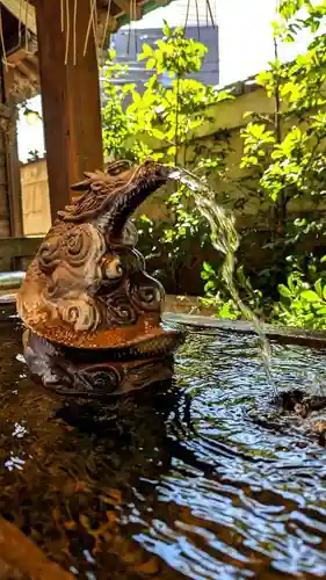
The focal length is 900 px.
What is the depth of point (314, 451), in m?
1.287
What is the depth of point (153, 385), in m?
1.592
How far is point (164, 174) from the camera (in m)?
1.554
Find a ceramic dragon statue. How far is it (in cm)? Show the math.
Pixel: (96, 291)
Opposite edges: (87, 393), (110, 164)
Apparent span = √((110 − 87)² + (393 − 164)²) = 230 px
Physical span ≈ 40.0 cm
Distance = focal length × physical span / apparent span = 900 × 40.0 / 230 = 156.5 cm
